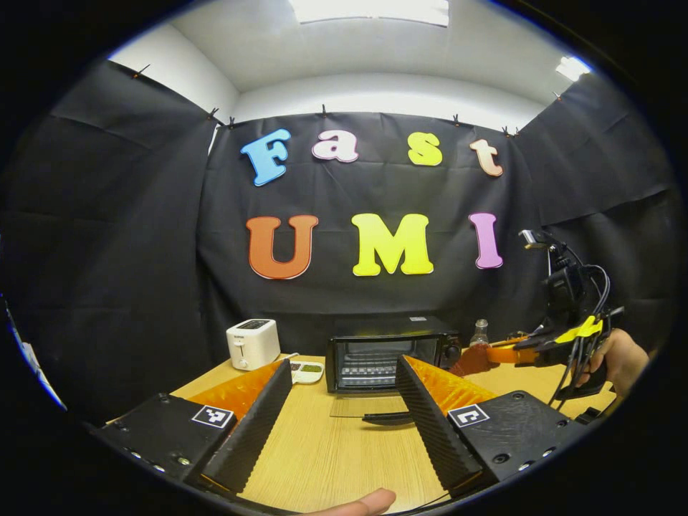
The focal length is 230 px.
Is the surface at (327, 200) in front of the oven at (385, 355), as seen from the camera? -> no
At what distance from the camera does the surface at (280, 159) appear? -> 101.0 cm
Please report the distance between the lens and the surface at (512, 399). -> 5.8 cm
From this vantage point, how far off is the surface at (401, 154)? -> 100.2 cm
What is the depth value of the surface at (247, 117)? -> 111.0 cm
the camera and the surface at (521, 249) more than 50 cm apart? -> yes
